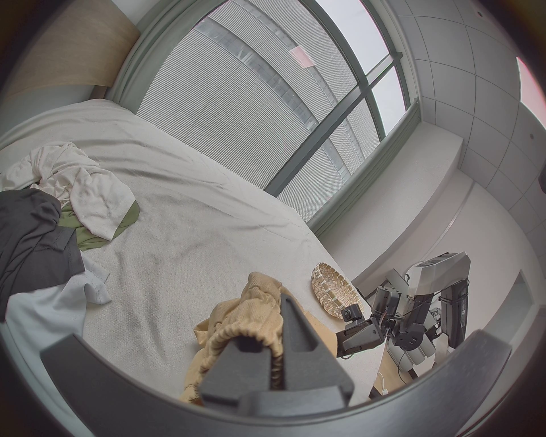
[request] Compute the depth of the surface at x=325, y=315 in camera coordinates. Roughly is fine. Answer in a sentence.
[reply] The distance between the lens and the surface at x=325, y=315 is 43 cm.
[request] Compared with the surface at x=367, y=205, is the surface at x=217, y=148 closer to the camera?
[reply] Yep.
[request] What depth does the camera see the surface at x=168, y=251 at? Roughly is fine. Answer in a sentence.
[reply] Looking through the camera, the surface at x=168, y=251 is about 26 cm away.
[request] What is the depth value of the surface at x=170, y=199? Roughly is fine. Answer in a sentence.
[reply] From the viewpoint of this photo, the surface at x=170, y=199 is 37 cm away.
